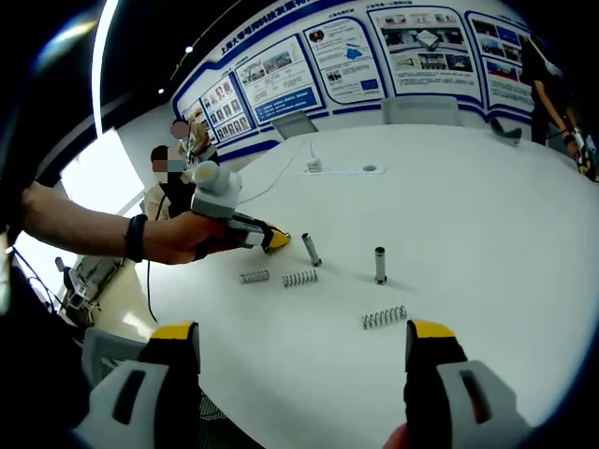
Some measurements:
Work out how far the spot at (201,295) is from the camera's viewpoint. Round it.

Approximately 0.33 meters.

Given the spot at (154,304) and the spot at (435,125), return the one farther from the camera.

Probably the spot at (435,125).

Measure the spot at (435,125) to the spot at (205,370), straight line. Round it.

It's about 1.18 meters.

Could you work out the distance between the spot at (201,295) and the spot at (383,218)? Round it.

Best guess: 0.37 meters.

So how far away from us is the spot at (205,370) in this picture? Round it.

0.20 meters or so.

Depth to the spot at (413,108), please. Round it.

I'd say 0.74 meters.

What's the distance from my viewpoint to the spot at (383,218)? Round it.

Around 0.33 meters.

